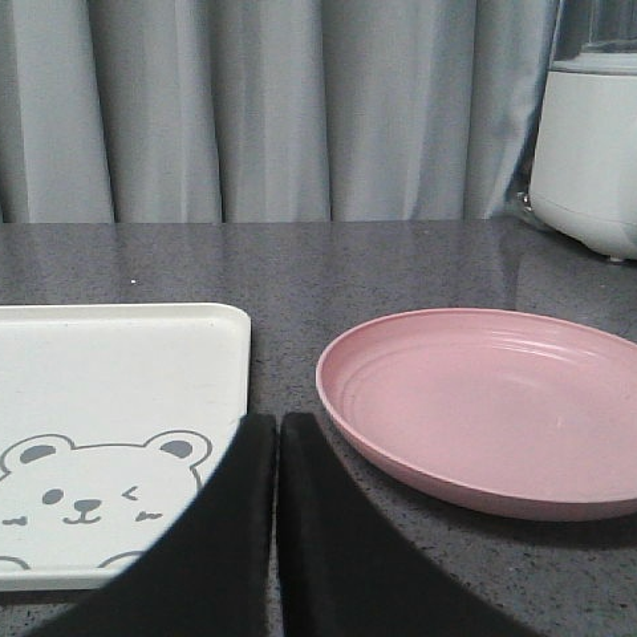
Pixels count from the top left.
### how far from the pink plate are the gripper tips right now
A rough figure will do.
approximately 27 cm

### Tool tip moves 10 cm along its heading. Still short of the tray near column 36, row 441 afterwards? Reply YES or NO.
YES

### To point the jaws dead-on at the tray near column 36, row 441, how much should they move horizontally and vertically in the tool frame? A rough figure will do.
12 cm to the left / 12 cm down

